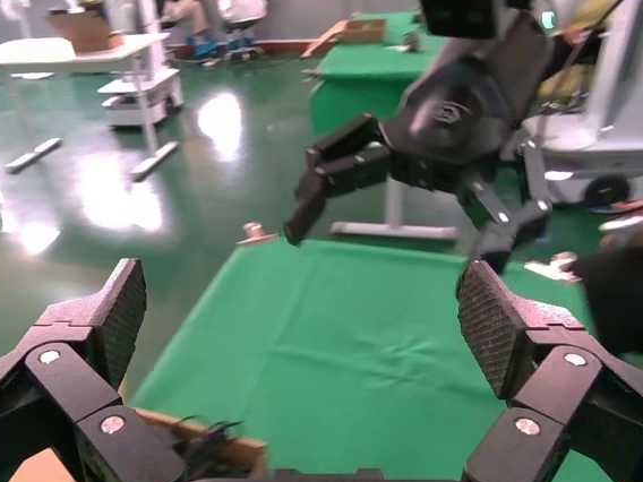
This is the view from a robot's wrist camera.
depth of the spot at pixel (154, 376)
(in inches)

About 26 in.

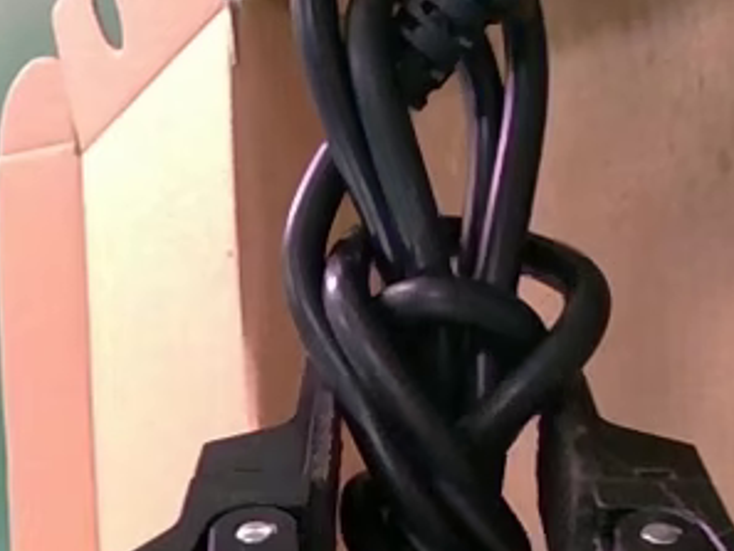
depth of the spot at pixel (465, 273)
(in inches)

About 6 in.

